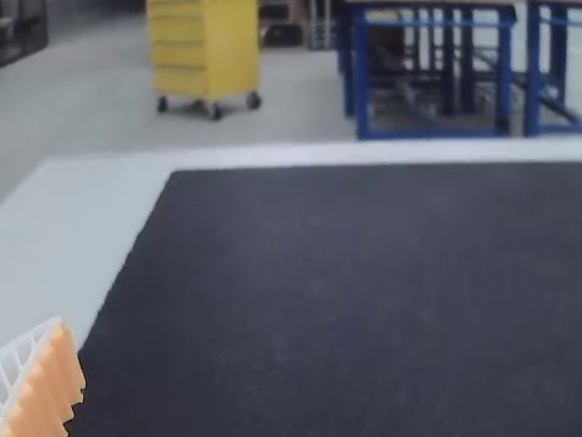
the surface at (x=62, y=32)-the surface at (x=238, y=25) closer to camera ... The surface at (x=238, y=25).
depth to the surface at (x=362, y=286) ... 0.6 m.
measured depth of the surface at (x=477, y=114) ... 4.3 m.
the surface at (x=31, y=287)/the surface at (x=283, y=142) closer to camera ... The surface at (x=31, y=287).
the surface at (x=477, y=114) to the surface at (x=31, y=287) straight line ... 4.0 m.
